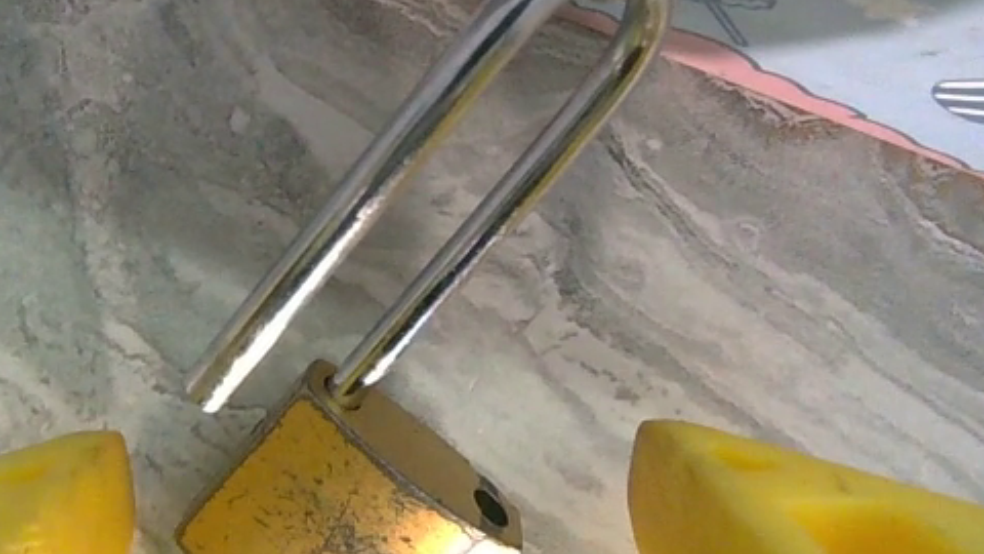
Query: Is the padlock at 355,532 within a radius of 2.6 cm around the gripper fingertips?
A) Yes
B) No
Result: A
